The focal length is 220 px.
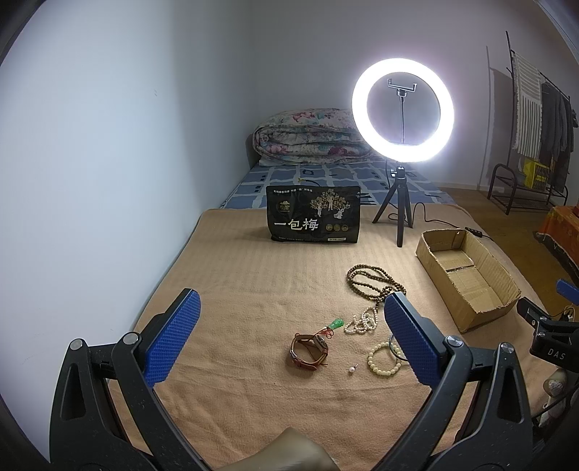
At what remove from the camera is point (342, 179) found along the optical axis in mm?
1023

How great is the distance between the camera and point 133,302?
1.235 feet

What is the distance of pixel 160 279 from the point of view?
1.595 ft

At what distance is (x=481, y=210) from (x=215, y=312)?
1971mm

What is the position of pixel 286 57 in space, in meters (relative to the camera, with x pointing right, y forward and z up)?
(-0.025, 1.242, 1.210)

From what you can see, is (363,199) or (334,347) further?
(363,199)

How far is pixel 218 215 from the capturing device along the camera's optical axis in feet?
2.37

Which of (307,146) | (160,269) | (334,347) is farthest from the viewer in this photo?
(307,146)

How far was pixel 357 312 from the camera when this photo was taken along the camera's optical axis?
37.8cm

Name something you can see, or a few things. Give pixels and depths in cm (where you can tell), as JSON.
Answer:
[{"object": "lit ring light", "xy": [402, 109]}, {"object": "black printed bag", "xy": [314, 215], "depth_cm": 55.8}, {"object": "green pendant", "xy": [337, 323], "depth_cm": 36.1}, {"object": "brown bead necklace", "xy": [373, 283]}, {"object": "brown leather watch", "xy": [308, 350], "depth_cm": 32.1}, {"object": "cream bead bracelet", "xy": [384, 361]}]

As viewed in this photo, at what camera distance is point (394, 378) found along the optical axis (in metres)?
0.26

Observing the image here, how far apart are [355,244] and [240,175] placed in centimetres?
78.3

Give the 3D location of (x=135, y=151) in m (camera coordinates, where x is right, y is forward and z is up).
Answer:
(-0.345, 0.386, 0.171)

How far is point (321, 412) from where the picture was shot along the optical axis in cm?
23.0

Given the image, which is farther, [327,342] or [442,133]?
[442,133]

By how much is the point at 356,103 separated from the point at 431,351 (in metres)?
0.52

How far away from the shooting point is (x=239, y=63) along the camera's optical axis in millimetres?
959

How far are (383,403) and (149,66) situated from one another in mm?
818
